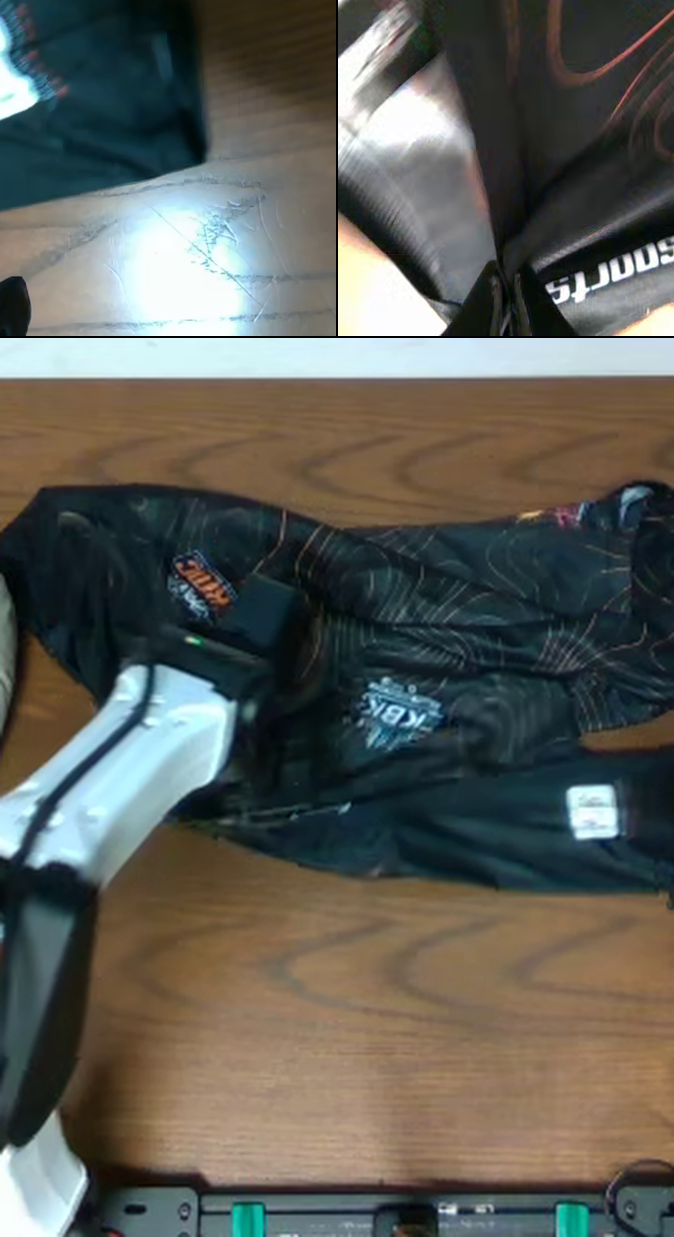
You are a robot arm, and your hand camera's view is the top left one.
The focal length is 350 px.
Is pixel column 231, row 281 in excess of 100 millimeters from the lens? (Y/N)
Y
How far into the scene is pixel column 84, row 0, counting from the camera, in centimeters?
Close to 16.6 centimeters.
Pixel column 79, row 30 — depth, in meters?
I'd say 0.169 meters.
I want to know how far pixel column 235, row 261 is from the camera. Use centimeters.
It's roughly 18.2 centimeters from the lens.
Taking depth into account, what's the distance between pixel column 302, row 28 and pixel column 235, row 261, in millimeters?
Roughly 118 millimeters in a straight line.
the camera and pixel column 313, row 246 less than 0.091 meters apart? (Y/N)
N
